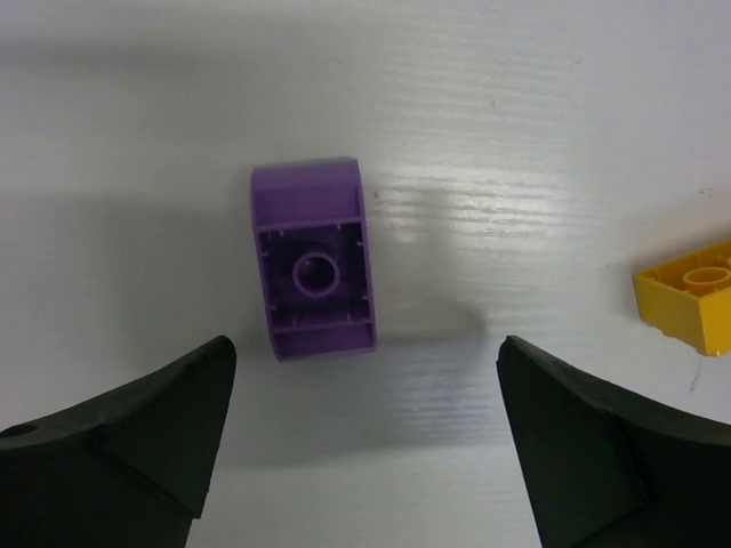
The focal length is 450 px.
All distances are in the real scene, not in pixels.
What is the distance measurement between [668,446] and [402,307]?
9.8 cm

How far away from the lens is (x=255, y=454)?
0.542 ft

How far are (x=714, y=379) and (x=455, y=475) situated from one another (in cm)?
10.9

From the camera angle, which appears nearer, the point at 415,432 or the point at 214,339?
the point at 214,339

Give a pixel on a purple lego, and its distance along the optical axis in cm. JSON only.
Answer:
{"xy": [311, 260], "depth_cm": 13.1}

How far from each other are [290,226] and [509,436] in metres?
0.118

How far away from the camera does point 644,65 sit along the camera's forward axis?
14.3 cm

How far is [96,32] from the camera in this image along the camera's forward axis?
0.417ft

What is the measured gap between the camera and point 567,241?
15.6 centimetres

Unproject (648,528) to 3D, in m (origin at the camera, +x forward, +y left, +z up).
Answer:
(0.070, -0.044, -0.040)

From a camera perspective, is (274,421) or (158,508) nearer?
(158,508)

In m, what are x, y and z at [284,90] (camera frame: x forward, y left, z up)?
(0.136, 0.026, 0.057)

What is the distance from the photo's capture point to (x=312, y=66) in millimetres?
135

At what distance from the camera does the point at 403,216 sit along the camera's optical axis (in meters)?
0.148

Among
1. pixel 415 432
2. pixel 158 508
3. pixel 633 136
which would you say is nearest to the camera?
pixel 158 508

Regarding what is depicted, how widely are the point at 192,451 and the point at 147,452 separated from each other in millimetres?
24

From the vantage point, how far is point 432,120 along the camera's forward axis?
142mm

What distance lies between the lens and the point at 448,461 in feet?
0.569
